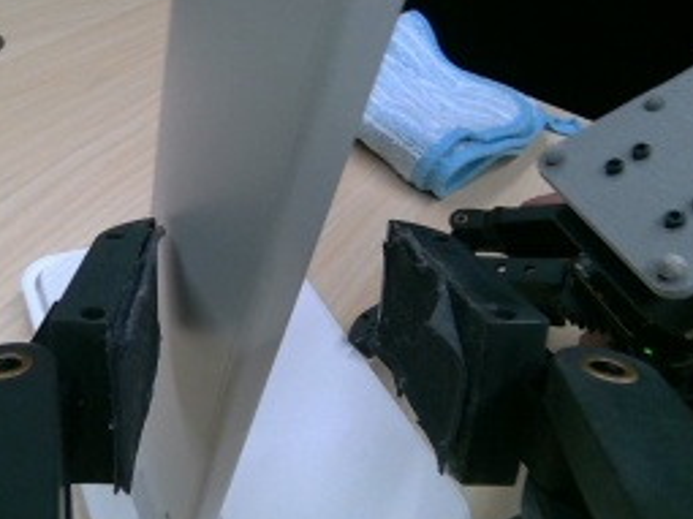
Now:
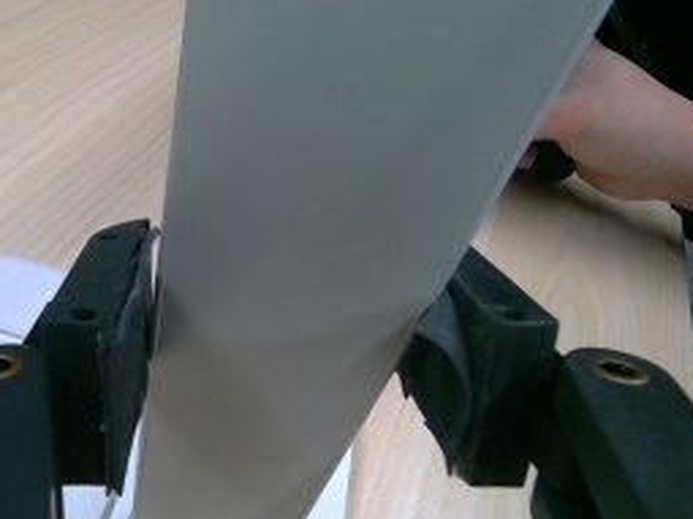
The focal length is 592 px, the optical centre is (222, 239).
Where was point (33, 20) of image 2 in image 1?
[131, 20]
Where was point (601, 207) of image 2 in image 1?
out of view
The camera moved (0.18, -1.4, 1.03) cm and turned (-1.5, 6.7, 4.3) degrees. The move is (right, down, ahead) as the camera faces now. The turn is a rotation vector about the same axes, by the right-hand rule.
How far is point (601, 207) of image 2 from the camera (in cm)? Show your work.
Same point in image 1: out of view, so can't triangulate
Depth by eye ≈ 36.9 cm
